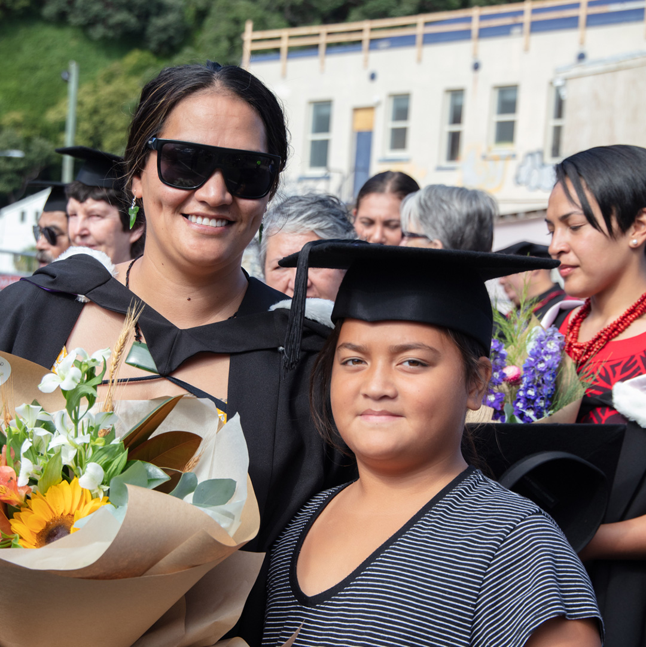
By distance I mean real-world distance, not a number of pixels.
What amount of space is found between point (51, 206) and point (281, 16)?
38.4m

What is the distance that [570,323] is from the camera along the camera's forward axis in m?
2.94

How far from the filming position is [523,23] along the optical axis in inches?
794

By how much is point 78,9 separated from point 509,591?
196 ft

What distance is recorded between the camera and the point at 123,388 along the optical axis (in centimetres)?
167

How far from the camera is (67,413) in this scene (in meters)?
1.50

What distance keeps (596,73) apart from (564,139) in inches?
51.4

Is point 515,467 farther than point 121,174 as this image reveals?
No

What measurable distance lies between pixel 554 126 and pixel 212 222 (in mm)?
19531

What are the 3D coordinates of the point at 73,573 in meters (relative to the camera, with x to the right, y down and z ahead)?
(-0.39, 0.39, 1.22)

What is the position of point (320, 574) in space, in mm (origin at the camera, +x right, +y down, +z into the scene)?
(-5, 566, 1765)

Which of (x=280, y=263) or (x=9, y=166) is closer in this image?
(x=280, y=263)

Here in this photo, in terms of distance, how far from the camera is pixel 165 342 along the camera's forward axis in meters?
2.06

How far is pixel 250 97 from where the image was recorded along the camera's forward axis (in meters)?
2.13

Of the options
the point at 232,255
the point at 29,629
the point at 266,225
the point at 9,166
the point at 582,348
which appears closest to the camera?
the point at 29,629

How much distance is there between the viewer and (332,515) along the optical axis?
191cm

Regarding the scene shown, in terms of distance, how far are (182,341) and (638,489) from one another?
1.45 meters

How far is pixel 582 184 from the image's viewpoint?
2.76 meters

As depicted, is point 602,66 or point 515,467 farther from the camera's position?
point 602,66

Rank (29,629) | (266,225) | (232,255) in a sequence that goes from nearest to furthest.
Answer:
1. (29,629)
2. (232,255)
3. (266,225)

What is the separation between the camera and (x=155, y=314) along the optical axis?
213 centimetres

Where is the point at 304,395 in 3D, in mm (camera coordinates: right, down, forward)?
(-48, 191, 2080)

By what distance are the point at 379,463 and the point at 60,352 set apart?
0.89 meters
